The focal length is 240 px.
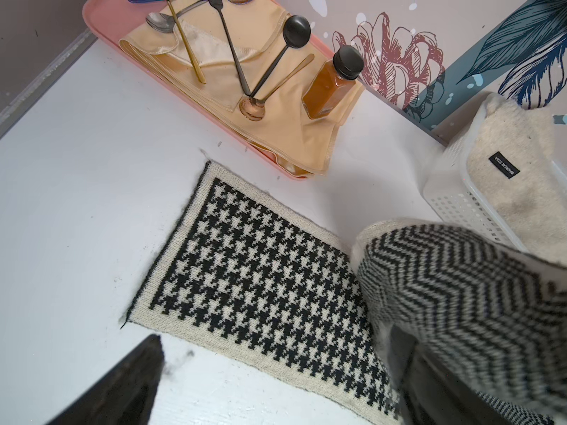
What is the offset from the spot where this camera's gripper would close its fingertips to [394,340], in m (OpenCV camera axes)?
(0.048, 0.000, 0.004)

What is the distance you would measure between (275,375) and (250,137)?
30.3 cm

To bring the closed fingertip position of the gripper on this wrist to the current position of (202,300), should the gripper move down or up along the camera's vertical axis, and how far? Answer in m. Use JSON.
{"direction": "down", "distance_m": 0.052}

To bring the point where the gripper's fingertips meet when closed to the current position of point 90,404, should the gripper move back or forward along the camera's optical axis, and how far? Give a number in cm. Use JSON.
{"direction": "back", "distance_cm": 3.6}

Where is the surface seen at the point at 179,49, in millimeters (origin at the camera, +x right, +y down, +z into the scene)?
(-154, -226, 343)

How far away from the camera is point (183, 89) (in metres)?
0.338

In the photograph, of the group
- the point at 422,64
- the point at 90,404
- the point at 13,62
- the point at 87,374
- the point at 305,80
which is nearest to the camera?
the point at 90,404

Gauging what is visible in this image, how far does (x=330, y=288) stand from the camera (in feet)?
1.177

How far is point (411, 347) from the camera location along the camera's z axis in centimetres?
8.4

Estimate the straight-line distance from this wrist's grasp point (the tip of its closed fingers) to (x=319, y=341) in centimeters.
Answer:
27.1

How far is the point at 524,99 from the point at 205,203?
62.7 cm

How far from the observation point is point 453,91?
500 mm

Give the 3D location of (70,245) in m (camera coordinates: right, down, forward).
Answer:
(-0.234, 0.034, 0.255)

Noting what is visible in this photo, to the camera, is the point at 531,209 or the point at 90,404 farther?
the point at 531,209

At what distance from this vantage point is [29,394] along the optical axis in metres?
0.219

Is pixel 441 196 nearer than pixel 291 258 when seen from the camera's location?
No

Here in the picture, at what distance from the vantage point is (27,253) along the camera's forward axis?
0.240m

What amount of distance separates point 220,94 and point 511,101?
49.5 cm

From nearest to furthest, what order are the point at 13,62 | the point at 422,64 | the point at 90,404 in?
the point at 90,404 < the point at 13,62 < the point at 422,64

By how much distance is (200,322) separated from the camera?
0.938 feet

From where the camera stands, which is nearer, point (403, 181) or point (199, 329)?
point (199, 329)

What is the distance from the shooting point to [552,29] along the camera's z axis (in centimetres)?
38.3

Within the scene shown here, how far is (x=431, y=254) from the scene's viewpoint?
203 mm

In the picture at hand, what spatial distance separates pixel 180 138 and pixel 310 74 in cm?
26.1

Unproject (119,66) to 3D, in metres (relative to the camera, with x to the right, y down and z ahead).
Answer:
(-0.226, -0.189, 0.318)

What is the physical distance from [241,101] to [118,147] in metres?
0.179

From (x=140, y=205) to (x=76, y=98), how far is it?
5.98 inches
